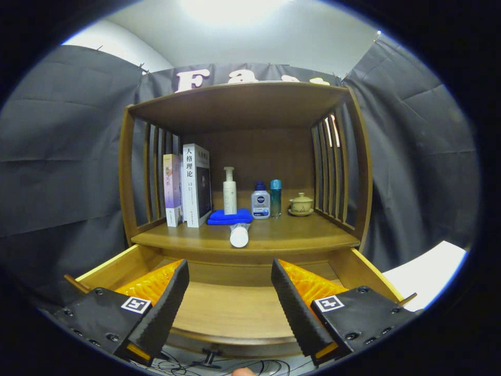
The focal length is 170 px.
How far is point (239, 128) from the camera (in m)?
0.605
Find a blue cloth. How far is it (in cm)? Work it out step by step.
Location: (218, 218)
Edges: (208, 218), (251, 215)
Span in the image = sqrt((251 - 208)^2 + (218 - 215)^2) = 43 px
Physical span: about 12.9 cm
Depth = focal length * physical span / span in the image = 170 * 12.9 / 43 = 51.0 cm
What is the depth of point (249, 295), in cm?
29.7
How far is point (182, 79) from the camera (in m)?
1.073
